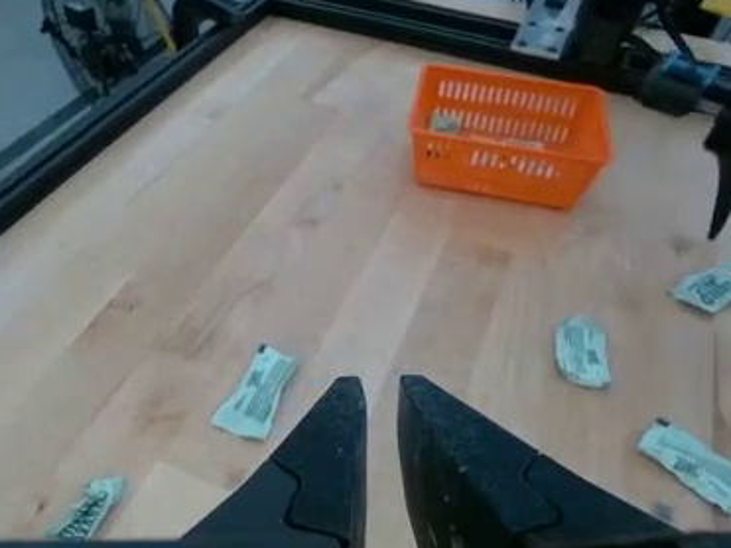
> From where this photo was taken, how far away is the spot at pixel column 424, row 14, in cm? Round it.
74 cm.
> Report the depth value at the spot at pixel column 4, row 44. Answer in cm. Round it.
241 cm.
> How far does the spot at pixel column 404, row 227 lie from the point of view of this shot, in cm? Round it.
49 cm.
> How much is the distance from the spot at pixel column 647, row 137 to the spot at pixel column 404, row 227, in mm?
275 mm.
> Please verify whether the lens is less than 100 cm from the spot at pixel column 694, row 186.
Yes.
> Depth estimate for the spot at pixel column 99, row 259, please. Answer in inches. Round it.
17 in.
